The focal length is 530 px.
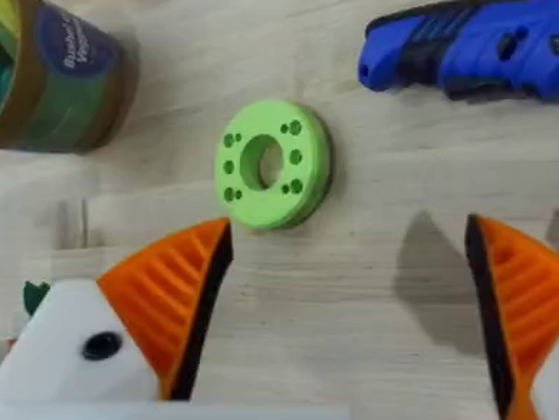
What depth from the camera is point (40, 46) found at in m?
0.408

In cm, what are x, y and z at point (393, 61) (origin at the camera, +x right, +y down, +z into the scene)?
(6.3, -8.3, 28.7)

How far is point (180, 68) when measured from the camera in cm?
44.0

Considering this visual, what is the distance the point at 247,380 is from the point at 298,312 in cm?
6.5

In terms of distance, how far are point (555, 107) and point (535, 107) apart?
0.40 inches

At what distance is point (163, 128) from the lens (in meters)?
0.447

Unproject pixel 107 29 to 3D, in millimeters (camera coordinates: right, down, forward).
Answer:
(-159, -168, 504)

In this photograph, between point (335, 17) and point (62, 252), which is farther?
point (62, 252)

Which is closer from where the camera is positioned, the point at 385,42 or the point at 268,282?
the point at 385,42

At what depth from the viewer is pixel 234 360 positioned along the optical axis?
385 mm

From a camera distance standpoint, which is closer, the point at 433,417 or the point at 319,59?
the point at 433,417

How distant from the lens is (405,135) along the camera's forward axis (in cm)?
31.5

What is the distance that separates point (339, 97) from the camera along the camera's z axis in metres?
0.345

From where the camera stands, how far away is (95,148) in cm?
50.1

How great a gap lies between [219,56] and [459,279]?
251 mm

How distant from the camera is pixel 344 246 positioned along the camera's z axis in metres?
0.337

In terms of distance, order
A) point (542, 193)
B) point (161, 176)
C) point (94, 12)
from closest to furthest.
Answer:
point (542, 193)
point (161, 176)
point (94, 12)

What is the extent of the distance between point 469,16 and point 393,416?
229 mm

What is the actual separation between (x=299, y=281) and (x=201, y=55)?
0.658ft

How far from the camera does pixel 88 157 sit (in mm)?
507

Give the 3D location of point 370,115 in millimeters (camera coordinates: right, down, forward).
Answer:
(58, -60, 331)

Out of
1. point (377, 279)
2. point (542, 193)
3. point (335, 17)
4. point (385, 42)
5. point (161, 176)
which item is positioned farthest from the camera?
point (161, 176)

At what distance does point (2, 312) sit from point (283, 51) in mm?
414
